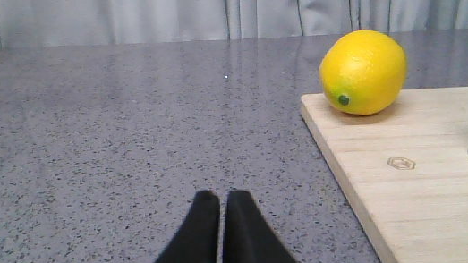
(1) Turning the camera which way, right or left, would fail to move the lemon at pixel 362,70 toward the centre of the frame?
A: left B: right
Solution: A: left
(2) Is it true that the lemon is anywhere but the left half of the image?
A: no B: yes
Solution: B: yes
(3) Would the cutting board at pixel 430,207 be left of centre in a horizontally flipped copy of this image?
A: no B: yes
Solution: B: yes
